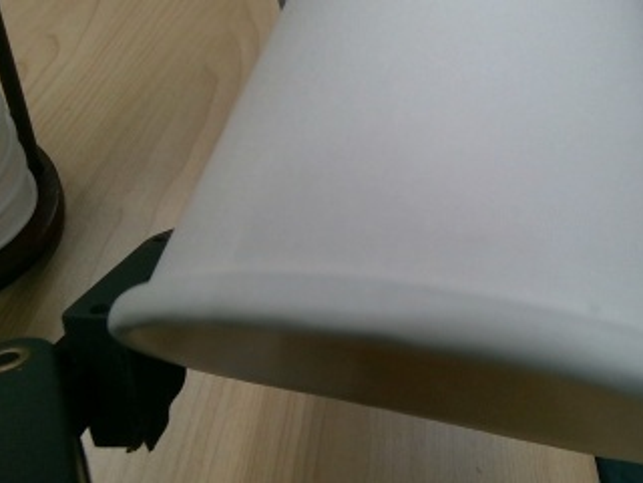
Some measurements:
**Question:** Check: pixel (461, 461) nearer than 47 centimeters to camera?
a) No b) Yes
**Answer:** b)

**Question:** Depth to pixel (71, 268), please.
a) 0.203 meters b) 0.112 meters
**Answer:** a)

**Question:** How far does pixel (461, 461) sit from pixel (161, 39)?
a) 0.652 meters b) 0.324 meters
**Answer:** b)

